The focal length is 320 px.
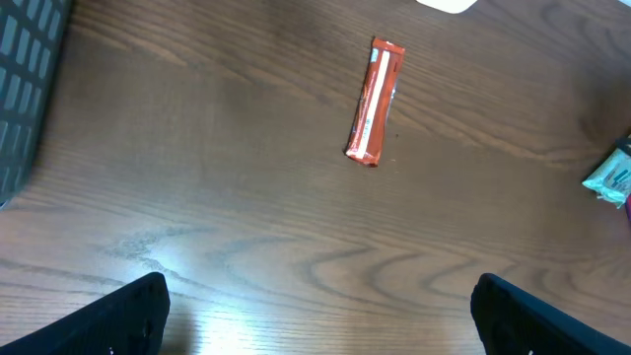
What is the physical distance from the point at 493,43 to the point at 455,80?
103mm

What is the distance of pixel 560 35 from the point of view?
56.7cm

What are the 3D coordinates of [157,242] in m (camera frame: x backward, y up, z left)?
(-0.367, -0.073, 0.185)

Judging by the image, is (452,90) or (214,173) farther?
(452,90)

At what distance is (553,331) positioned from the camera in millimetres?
63

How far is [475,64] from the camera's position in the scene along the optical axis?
19.97 inches

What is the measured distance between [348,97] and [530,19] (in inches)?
14.87

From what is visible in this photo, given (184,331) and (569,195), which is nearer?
(184,331)

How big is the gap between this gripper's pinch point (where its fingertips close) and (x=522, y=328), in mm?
53

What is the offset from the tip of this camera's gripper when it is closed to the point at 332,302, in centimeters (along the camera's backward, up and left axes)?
(-34.0, -13.5, -2.1)

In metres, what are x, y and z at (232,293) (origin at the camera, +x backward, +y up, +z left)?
(-0.394, -0.142, 0.106)

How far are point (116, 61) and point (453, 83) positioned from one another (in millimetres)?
455

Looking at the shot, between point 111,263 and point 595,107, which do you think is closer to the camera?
point 111,263

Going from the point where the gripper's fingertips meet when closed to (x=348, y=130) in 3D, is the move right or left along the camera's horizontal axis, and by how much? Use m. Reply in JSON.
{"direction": "right", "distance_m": 0.043}

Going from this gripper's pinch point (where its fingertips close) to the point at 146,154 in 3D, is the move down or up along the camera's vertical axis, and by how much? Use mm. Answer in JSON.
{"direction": "up", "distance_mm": 61}

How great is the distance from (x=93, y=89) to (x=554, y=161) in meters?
0.705

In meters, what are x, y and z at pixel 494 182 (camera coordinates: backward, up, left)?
(-0.523, -0.008, -0.289)

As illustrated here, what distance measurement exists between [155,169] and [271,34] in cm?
21.8

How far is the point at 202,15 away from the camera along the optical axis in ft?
1.243

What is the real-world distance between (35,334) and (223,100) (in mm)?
354

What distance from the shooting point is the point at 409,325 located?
47.5 cm

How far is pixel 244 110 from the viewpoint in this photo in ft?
1.298

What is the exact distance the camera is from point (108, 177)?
13.81 inches

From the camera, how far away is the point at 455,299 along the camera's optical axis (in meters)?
0.501

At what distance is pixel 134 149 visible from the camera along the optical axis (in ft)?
1.176

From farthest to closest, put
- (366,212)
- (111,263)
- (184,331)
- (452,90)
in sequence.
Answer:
(452,90)
(366,212)
(184,331)
(111,263)

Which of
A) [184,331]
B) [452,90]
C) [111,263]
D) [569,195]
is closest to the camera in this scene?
[111,263]
